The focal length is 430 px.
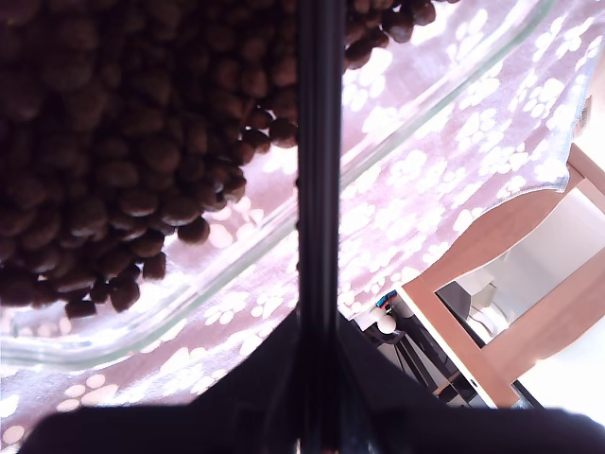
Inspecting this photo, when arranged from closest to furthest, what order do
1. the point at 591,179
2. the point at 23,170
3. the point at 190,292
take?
the point at 23,170
the point at 190,292
the point at 591,179

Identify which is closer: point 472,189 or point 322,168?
point 322,168

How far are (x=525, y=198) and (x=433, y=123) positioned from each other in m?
0.37

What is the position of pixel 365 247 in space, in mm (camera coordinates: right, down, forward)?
(46, 15, 349)

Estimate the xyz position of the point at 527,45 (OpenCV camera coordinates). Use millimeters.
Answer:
(137, -115, 270)

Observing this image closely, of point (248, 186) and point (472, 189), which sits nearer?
point (248, 186)

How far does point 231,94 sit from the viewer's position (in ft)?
0.37

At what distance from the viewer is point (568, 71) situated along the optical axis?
1.091 feet

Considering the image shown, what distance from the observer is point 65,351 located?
0.691ft

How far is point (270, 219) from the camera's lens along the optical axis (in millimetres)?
239

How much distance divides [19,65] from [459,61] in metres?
0.22

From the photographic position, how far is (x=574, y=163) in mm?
586

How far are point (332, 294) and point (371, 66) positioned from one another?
13.4 centimetres

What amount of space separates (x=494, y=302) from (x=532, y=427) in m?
1.48

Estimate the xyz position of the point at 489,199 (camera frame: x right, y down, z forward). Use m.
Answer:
(0.184, -0.031, 0.440)

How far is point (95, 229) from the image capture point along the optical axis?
0.353ft

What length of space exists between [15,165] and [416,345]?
2.60 meters

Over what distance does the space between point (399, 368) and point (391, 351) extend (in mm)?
2739

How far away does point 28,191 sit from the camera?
0.09m

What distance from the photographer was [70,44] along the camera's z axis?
77mm

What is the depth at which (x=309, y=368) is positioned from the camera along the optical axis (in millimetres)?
105

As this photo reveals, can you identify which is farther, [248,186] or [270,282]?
[270,282]

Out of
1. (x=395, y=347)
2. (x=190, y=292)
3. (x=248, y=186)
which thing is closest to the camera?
(x=248, y=186)
